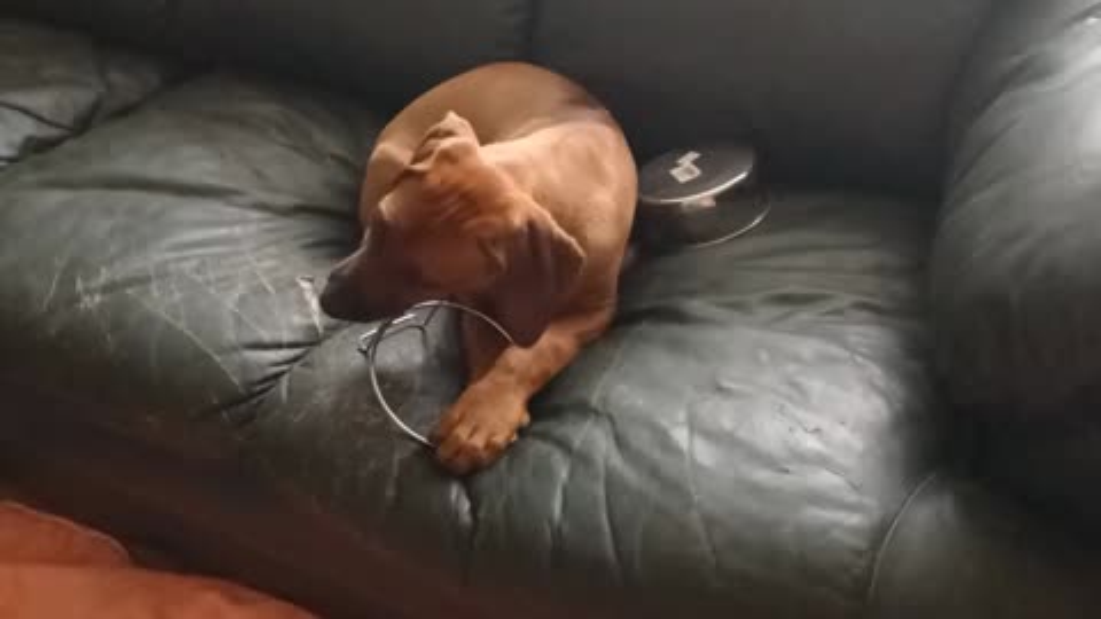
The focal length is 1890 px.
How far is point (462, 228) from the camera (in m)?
1.948
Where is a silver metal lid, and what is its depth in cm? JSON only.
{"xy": [700, 196], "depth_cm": 222.5}
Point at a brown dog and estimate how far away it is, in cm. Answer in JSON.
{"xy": [496, 237], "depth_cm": 194.7}
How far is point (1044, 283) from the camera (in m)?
1.715
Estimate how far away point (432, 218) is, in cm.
194.9
